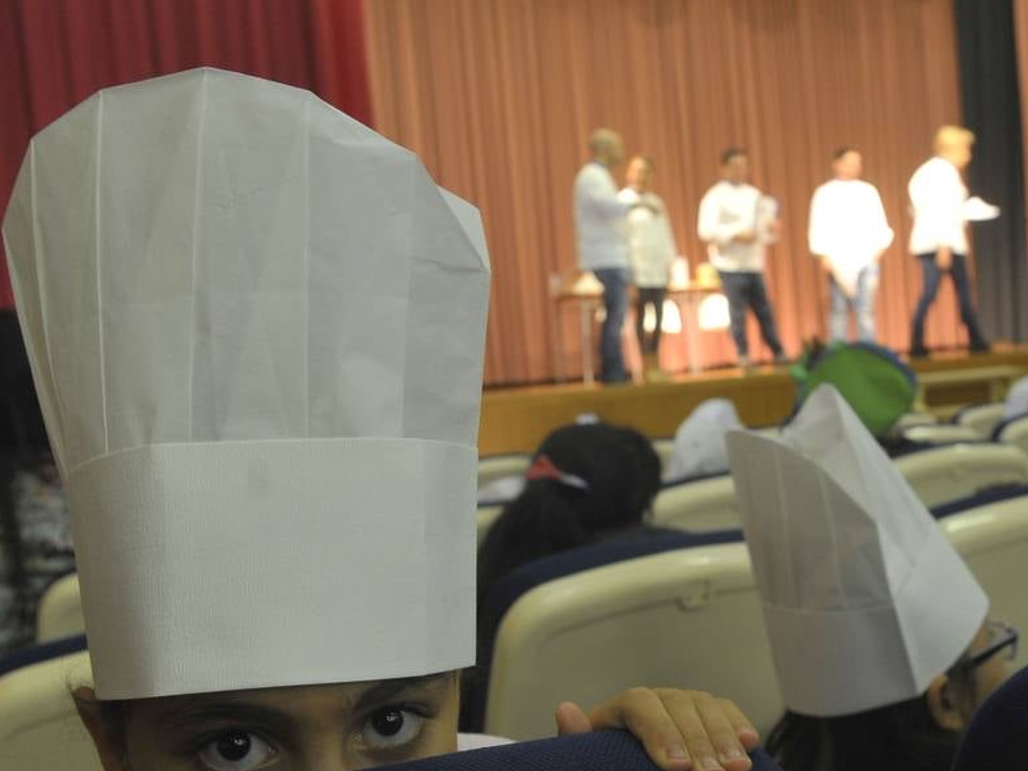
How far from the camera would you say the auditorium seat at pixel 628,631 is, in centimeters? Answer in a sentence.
From where the picture was taken, the auditorium seat at pixel 628,631 is about 244.7 centimeters away.
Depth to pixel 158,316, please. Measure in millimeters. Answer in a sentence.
Pixel 158,316 sits 1796 millimeters from the camera.
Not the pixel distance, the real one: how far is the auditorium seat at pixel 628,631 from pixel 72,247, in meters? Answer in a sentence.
As the crow flies, the auditorium seat at pixel 628,631 to pixel 72,247 is 1.064 meters.
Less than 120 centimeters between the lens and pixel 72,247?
no
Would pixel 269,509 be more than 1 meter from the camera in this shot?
yes
